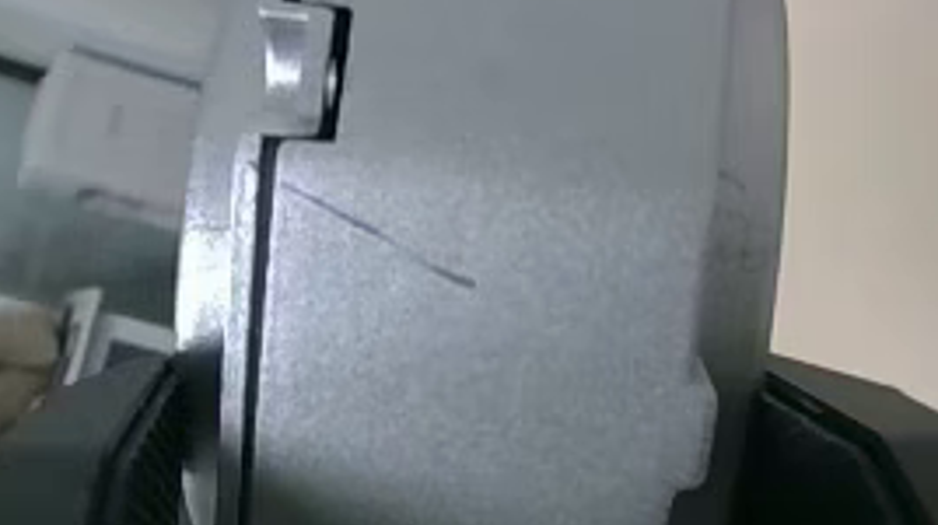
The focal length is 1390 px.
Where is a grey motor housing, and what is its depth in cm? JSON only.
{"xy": [481, 243], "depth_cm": 8.5}
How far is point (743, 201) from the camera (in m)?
0.088
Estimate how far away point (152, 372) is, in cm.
9.3
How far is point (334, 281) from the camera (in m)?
0.086
